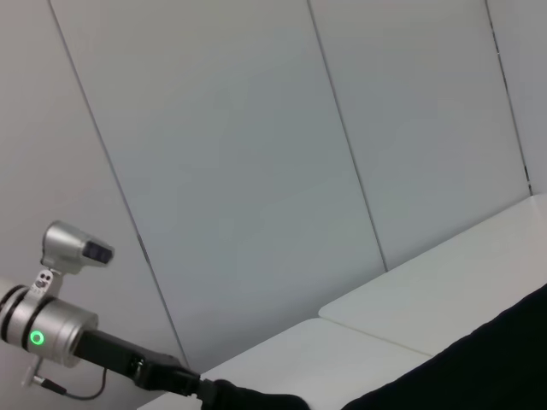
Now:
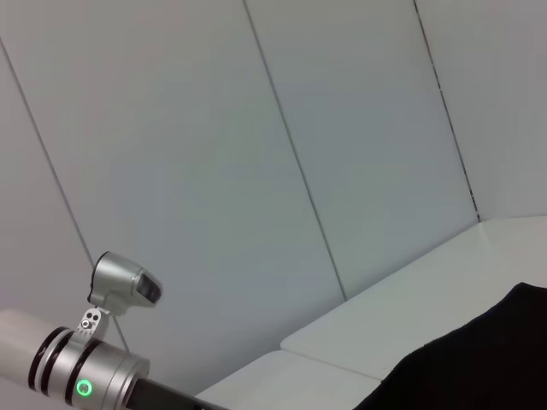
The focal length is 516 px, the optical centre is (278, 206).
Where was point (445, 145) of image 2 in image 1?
[500, 113]
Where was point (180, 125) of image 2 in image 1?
[224, 85]
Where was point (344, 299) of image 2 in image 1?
[385, 269]
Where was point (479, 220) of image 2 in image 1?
[530, 193]
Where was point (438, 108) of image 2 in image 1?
[494, 72]
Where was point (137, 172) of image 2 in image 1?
[179, 133]
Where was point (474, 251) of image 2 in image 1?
[526, 226]
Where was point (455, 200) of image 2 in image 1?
[507, 171]
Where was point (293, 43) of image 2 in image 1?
out of view
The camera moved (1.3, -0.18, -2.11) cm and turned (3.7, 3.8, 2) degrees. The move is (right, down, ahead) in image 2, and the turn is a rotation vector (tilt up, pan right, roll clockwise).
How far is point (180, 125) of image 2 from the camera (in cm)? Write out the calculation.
Match in image 1: (224, 85)
Lens distortion: small
Without the rotation = (224, 85) rotated by (-3.7, -3.8, -2) degrees = (186, 121)
Parallax in x = 186 − 180 = 6 px, too small to triangulate
Depth ≈ 84.5 cm
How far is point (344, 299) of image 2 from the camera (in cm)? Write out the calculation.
Match in image 1: (385, 269)
Lens distortion: small
Without the rotation = (385, 269) rotated by (-3.7, -3.8, -2) degrees = (353, 299)
Parallax in x = 353 − 344 = 9 px, too small to triangulate
Depth ≈ 99.0 cm
